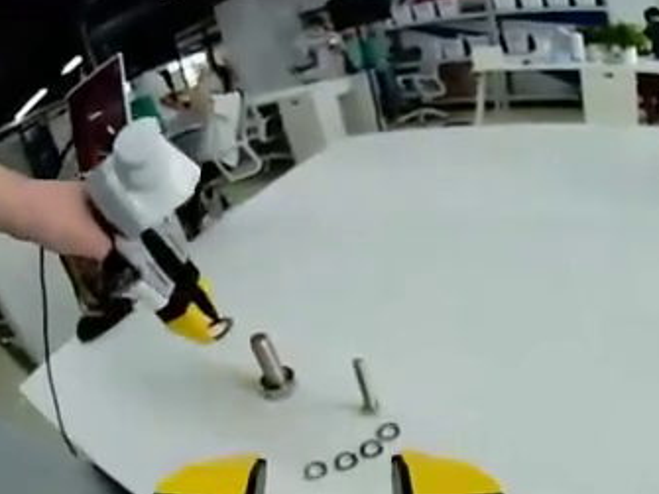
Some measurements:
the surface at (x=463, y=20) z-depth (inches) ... 186.2
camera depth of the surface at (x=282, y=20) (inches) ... 228.6
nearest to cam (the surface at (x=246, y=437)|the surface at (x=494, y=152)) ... surface at (x=246, y=437)
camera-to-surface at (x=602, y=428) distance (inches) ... 10.1
